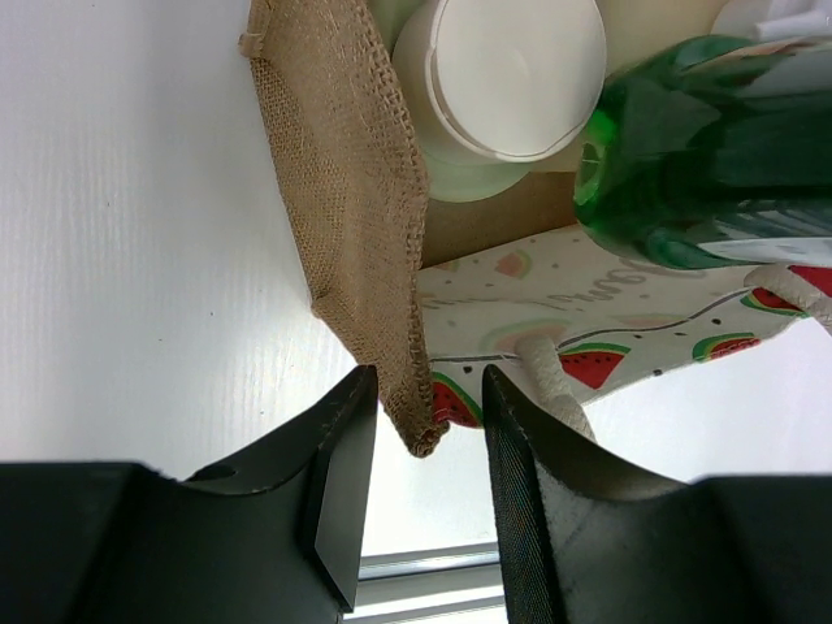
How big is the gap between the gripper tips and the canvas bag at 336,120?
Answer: About 8.5 centimetres
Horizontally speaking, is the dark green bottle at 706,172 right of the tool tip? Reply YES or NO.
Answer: YES
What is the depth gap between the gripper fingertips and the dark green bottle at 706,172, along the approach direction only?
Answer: About 1.4 centimetres
